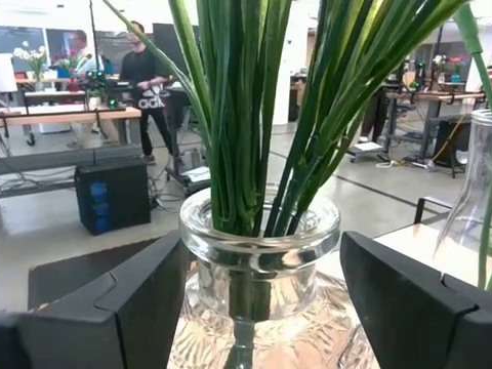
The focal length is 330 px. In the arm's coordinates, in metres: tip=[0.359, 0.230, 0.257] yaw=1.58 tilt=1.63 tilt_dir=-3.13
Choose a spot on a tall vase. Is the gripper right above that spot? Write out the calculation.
Tall vase: at (268, 316)
Where the gripper would land: (266, 245)
Error right in the picture ≈ 0.003 m
Error up in the picture ≈ -0.006 m
Picture right, in the arm's axes = (cos(yaw), sin(yaw)) = (cos(1.58), sin(1.58)) = (-0.009, 1.000)
Picture up, in the arm's axes = (-sin(yaw), cos(yaw)) = (-1.000, -0.009)
Move = error right × picture right + error up × picture up = 0.003 × (-0.009, 1.000) + (-0.006) × (-1.000, -0.009) = (0.006, 0.003) m
Target = tip + move = (0.359, 0.230) + (0.006, 0.003) = (0.365, 0.233) m
Length of the move = √(0.006² + 0.003²) = 0.007 m
Lined up (within 0.02 m)? 0.007 < 0.02, so yes
